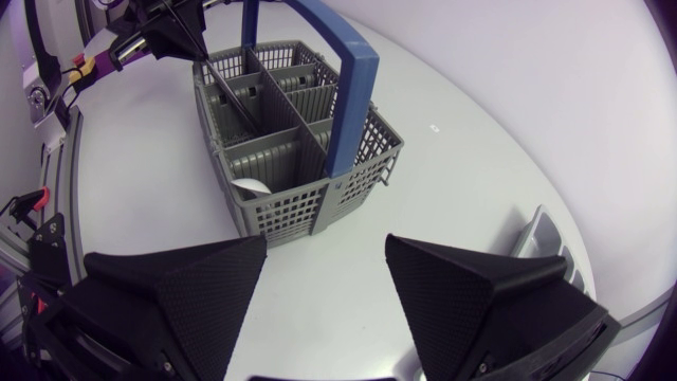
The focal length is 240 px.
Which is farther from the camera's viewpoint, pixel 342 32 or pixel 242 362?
pixel 242 362

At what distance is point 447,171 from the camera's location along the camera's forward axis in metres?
0.369

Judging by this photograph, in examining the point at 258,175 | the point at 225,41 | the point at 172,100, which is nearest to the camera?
the point at 258,175

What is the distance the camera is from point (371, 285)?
0.801 feet

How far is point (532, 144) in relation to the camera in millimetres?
475

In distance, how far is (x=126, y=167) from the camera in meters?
0.261

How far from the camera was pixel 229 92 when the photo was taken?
9.18 inches

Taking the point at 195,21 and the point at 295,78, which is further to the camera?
the point at 295,78

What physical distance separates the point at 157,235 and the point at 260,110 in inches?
7.76

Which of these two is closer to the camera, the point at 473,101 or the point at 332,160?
the point at 332,160

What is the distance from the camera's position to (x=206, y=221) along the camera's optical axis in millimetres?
249

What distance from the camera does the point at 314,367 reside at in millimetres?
183

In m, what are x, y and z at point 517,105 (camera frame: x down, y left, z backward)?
(-0.193, -0.500, -0.470)

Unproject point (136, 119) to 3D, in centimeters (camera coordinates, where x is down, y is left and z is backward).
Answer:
(-10.4, 33.7, -31.4)

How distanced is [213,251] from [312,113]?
22.9cm

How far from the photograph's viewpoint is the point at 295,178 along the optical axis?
0.247 m

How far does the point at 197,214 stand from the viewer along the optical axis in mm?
252

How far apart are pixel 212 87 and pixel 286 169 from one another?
0.416 feet

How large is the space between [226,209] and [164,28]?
8.58 inches

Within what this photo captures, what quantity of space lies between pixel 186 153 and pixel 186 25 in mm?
179

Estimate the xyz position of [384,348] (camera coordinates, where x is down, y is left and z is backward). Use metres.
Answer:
(0.180, -0.059, -0.203)

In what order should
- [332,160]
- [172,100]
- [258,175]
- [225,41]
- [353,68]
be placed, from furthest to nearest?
[225,41] > [172,100] > [258,175] > [332,160] > [353,68]

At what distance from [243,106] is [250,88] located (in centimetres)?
2.3
